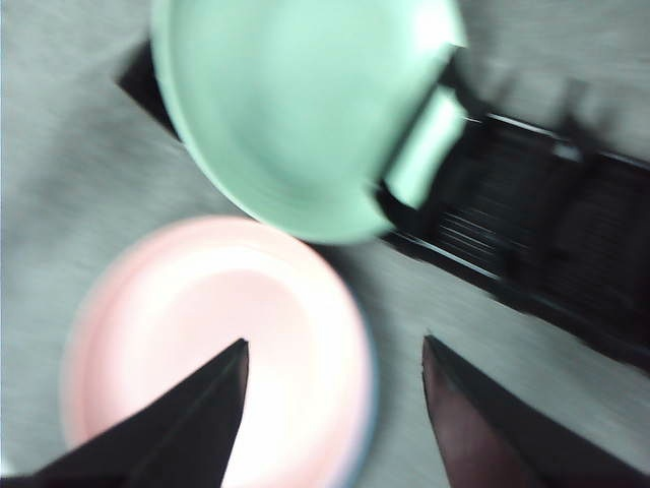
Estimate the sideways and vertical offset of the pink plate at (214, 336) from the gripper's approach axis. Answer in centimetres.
Shift 8 centimetres to the left and 11 centimetres down.
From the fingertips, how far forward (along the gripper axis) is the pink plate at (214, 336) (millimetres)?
Still 175 millimetres.
